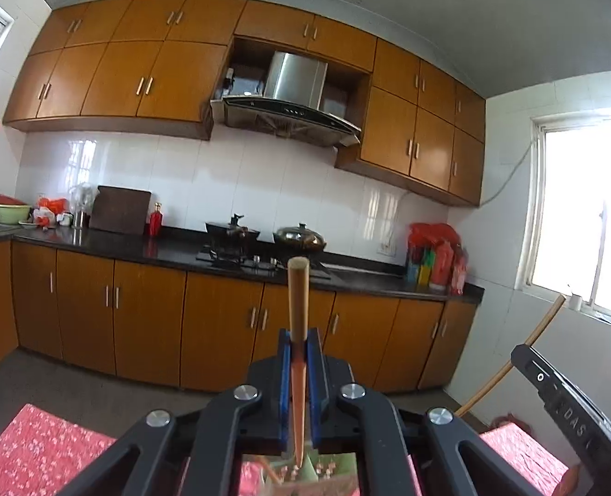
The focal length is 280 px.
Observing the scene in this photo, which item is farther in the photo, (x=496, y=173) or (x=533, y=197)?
(x=496, y=173)

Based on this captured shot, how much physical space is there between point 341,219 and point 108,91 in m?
1.794

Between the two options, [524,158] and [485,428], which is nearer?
[485,428]

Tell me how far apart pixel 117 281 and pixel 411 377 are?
1.884 metres

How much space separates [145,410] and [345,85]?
2.398 metres

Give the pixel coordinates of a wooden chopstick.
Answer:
[299, 300]

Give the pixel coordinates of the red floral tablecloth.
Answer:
(36, 464)

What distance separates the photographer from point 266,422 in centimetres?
6.5

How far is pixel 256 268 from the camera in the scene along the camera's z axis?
4.619 ft

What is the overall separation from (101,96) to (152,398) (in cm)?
174.5

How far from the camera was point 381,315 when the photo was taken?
1557 millimetres

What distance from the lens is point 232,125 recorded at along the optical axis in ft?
5.581

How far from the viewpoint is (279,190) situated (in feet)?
6.201

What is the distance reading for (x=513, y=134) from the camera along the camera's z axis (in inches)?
63.39

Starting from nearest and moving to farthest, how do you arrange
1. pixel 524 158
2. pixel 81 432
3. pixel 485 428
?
pixel 81 432, pixel 485 428, pixel 524 158

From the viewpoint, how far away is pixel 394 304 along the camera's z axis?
61.78 inches

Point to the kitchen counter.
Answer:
(171,252)

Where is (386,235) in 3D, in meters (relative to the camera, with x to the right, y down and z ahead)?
(0.628, -0.100, 2.150)

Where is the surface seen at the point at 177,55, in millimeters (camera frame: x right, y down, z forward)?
(-728, -1147, 1251)

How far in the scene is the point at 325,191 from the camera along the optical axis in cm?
197.7
